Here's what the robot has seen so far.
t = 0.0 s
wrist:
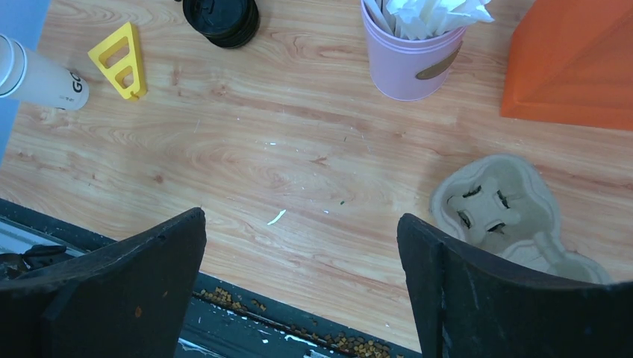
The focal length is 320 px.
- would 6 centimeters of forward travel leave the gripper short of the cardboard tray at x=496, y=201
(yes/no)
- Yes.
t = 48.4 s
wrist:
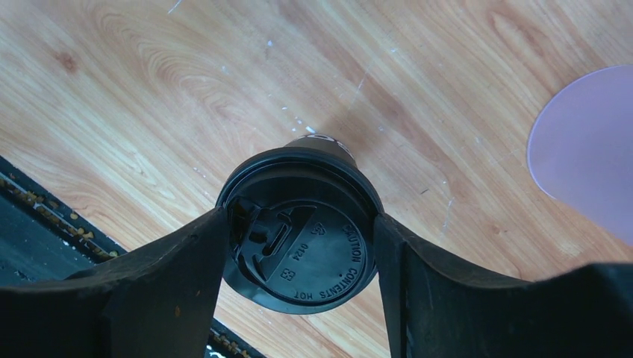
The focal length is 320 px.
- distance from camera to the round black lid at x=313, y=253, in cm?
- Somewhere near 15.1 centimeters.
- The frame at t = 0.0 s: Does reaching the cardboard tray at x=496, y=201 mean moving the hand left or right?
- Right for the cardboard tray at x=496, y=201.
